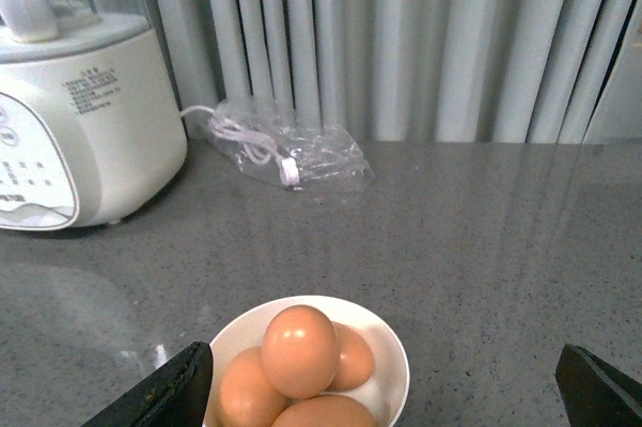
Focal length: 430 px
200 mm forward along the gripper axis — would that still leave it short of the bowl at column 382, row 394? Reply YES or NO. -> NO
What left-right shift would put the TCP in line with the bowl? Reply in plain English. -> It comes to 16 mm to the right.
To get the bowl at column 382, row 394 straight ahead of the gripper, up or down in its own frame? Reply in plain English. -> It's down.
